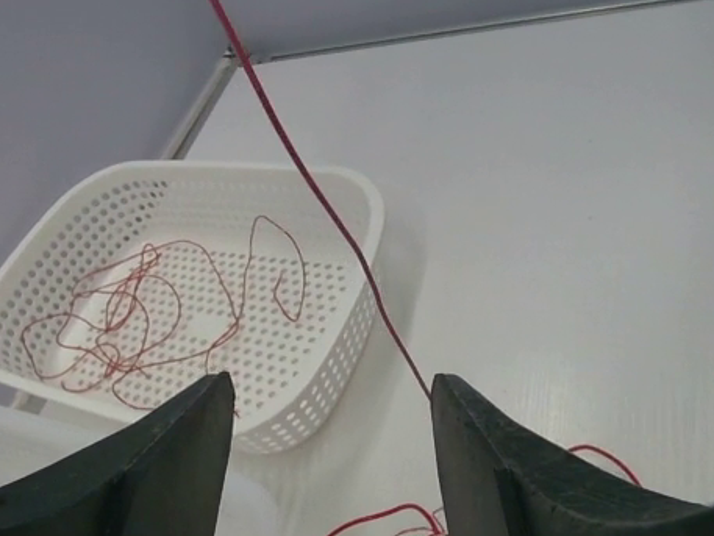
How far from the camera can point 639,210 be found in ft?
1.581

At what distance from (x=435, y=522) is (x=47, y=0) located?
1.982 feet

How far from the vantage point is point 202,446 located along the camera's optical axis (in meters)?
0.120

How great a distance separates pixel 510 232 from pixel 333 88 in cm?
32.5

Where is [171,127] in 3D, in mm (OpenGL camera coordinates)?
(-234, 176, -783)

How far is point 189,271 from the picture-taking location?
0.595 m

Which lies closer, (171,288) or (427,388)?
(427,388)

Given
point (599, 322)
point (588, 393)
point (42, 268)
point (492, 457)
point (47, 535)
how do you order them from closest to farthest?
point (47, 535)
point (492, 457)
point (588, 393)
point (599, 322)
point (42, 268)

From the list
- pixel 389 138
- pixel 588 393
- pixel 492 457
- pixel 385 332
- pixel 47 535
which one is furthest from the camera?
pixel 389 138

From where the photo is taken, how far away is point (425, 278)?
50.4cm

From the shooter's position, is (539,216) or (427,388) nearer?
(427,388)

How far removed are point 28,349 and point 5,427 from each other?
0.534 ft

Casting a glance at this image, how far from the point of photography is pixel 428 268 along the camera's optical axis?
1.676ft

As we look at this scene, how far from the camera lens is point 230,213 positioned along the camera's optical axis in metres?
0.582

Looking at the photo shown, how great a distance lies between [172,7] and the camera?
78.8 cm

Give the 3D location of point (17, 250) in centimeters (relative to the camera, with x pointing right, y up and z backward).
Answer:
(-31.2, 1.6, -56.0)

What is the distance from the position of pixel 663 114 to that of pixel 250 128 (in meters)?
0.438

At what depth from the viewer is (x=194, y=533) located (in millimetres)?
112

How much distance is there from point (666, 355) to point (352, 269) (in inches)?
9.94

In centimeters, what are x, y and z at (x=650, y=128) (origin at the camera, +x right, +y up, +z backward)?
(25.2, 11.9, -53.4)

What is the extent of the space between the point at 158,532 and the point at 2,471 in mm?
462

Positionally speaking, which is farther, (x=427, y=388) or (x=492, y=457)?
(x=427, y=388)

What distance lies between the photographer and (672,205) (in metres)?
0.475
